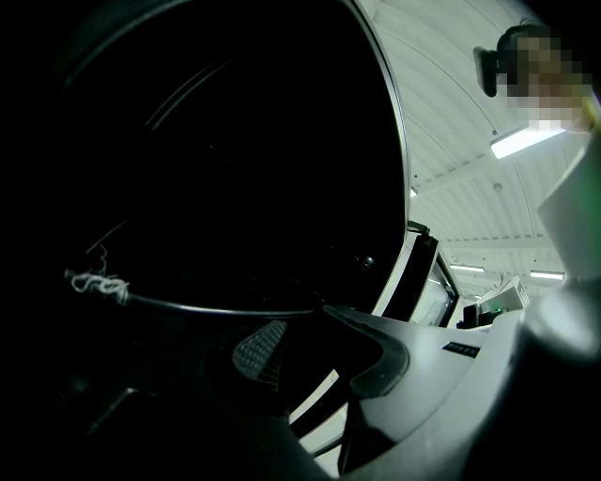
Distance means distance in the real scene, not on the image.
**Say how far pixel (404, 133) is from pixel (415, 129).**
About 2099 millimetres.

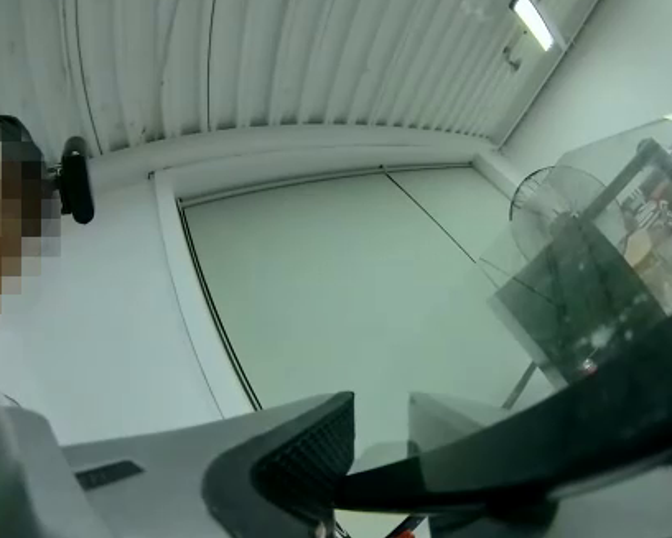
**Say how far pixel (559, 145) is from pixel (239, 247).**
About 4023 millimetres.

